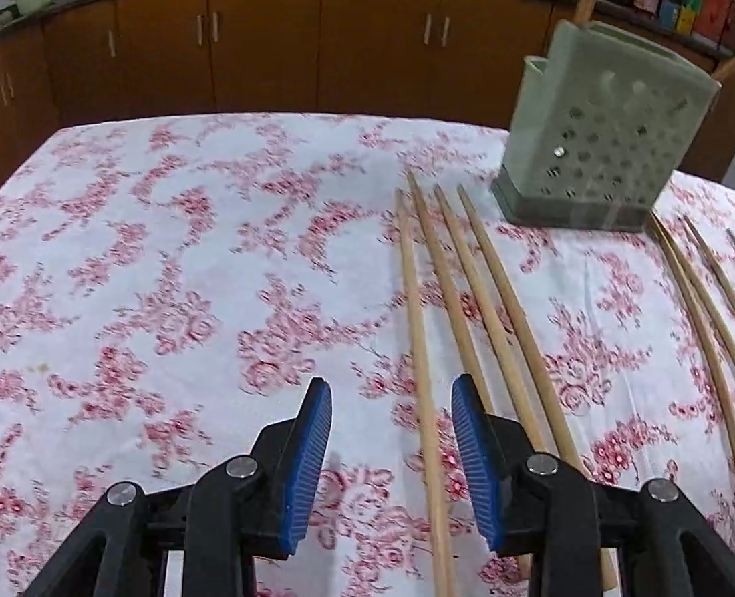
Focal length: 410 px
Check whether the distance from the camera to the point at [386, 145] is below 600mm.
yes
How far is the point at [386, 145] to the tabletop at [127, 285]? (in mm)
219mm
Give me the depth of the point at [239, 206]. (in mm)
255mm
Report the depth value at the point at [713, 415]. (in mm)
165mm
what is distance of the tabletop at [127, 285] to the camera
(in mm)
204mm
The point at [105, 345] is how far from the camera? (in mm)
177mm
